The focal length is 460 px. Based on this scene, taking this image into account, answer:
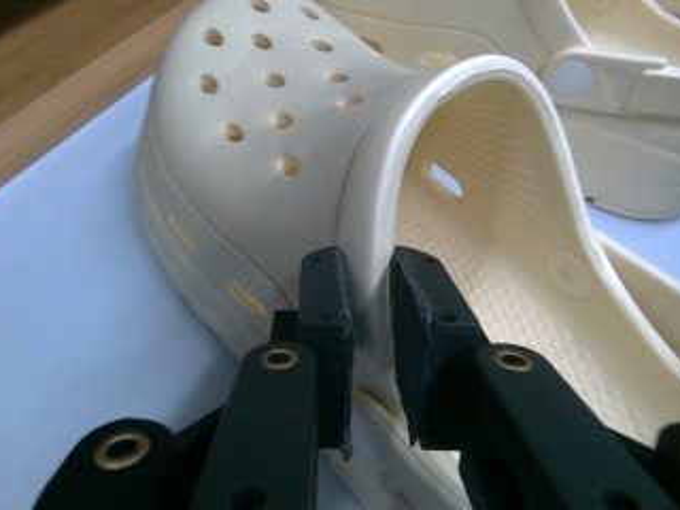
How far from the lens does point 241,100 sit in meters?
0.155

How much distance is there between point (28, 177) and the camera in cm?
19.7

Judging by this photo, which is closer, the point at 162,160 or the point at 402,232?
the point at 162,160

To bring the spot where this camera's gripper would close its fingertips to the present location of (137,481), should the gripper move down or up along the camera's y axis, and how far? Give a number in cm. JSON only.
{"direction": "down", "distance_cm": 1.7}

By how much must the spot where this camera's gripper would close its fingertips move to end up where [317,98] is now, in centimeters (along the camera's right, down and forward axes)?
(-1.4, -5.8, 3.4)

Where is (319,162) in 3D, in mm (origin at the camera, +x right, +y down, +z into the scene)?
(-6, -26, 130)

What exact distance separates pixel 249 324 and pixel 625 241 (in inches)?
7.33

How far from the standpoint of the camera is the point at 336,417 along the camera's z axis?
7.8cm

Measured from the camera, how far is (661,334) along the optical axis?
6.88 inches

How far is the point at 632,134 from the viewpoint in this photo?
199mm

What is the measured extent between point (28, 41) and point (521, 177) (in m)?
0.251

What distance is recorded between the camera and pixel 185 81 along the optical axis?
0.159 metres

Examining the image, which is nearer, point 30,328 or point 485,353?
point 485,353

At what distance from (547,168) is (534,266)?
1.55 inches

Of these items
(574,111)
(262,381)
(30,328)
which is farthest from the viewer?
(574,111)

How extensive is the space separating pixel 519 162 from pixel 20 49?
9.75 inches

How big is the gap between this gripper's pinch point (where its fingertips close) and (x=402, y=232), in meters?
0.084

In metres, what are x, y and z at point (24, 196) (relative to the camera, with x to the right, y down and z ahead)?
(-0.135, -0.025, 0.193)

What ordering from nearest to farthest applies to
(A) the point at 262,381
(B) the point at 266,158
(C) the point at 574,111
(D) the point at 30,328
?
(A) the point at 262,381
(B) the point at 266,158
(D) the point at 30,328
(C) the point at 574,111

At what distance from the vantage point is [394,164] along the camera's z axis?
0.102 metres

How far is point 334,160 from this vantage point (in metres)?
0.128

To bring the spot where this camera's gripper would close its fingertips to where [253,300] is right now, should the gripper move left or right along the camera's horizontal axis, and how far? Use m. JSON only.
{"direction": "left", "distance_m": 0.032}

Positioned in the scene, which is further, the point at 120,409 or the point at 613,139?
the point at 613,139

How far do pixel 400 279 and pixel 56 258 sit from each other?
15.3cm

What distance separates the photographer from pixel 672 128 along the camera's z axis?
19.3 cm

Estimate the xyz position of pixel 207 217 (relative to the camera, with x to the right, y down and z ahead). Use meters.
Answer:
(-0.041, -0.011, 0.139)

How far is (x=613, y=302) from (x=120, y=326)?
7.17 inches
